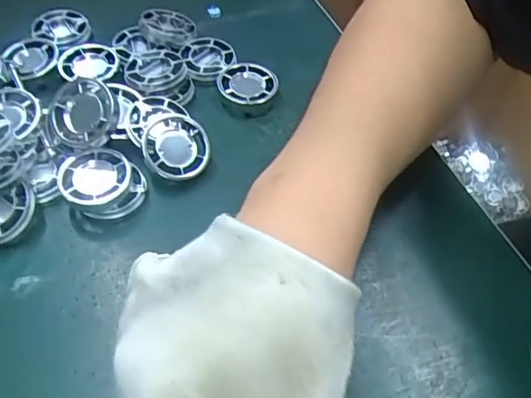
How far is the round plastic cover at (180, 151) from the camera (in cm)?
32.0
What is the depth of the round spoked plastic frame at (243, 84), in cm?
36.4
